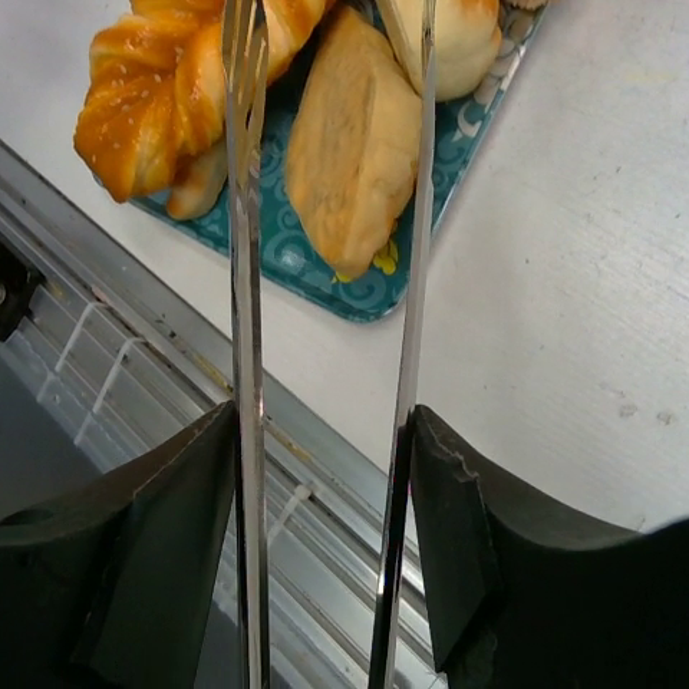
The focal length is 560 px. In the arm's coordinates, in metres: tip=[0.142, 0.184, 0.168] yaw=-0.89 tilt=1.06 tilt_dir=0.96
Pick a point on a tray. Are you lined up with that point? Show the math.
Tray: pixel (362, 300)
Going straight down, the gripper lands at: (469, 415)
Offset right in the picture ~ -0.059 m
Offset up in the picture ~ 0.064 m
Picture right, in the arm's axes = (cos(yaw), sin(yaw)) = (cos(-0.89), sin(-0.89)) = (0.629, -0.777)
Picture up, in the arm's axes = (-sin(yaw), cos(yaw)) = (0.777, 0.629)
Move = offset right * picture right + offset up * picture up = -0.059 * (0.629, -0.777) + 0.064 * (0.777, 0.629) = (0.013, 0.086) m
Goal = tip + move = (0.142, 0.184) + (0.013, 0.086) = (0.155, 0.270) m
Distance to move = sqrt(0.013**2 + 0.086**2) = 0.087 m
Lined up (within 0.02 m)? 0.087 >= 0.02, so no
